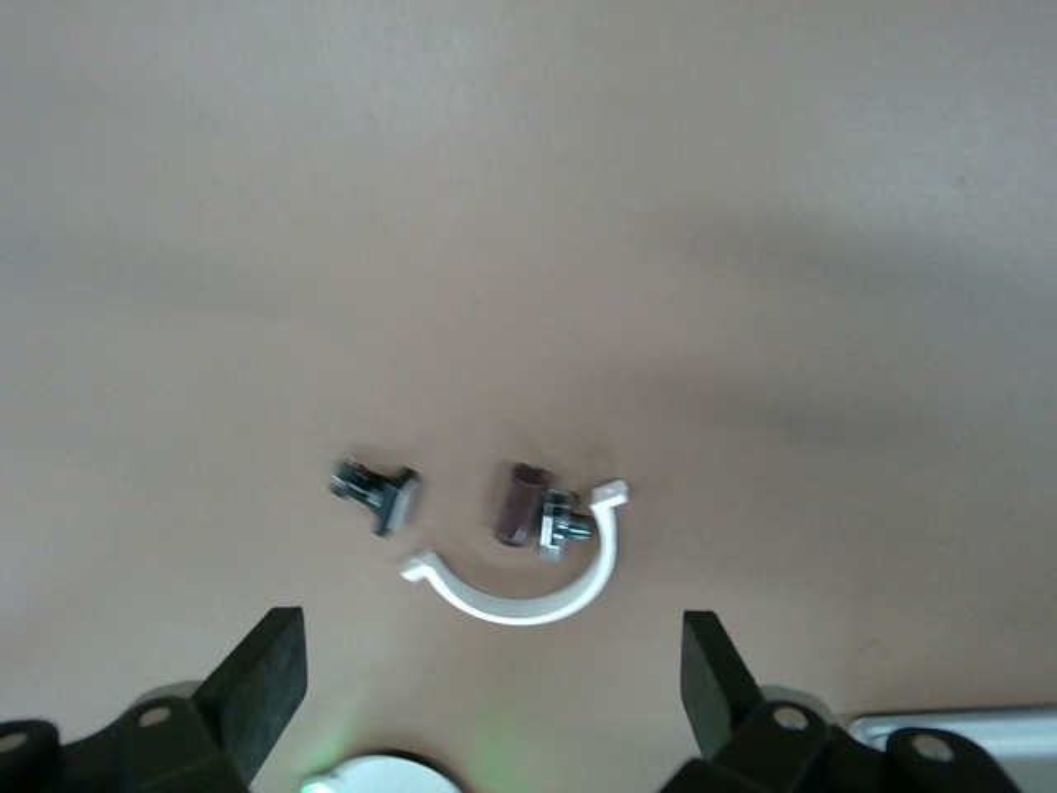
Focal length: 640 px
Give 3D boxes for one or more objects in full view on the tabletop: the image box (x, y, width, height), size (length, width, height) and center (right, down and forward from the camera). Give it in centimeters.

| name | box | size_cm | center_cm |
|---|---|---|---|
| dark brown cylinder | [494, 464, 59, 83] | [6.1, 3.1, 2.5] | [-0.4, 8.5, 50.7] |
| black metal bolt | [330, 459, 91, 78] | [6.5, 4.8, 2.9] | [-12.2, 7.1, 51.0] |
| black metal bolt | [540, 489, 53, 73] | [5.7, 3.8, 1.6] | [3.1, 10.1, 51.5] |
| white curved plastic handle | [401, 481, 227, 145] | [19.7, 9.9, 2.1] | [0.3, 14.3, 53.1] |

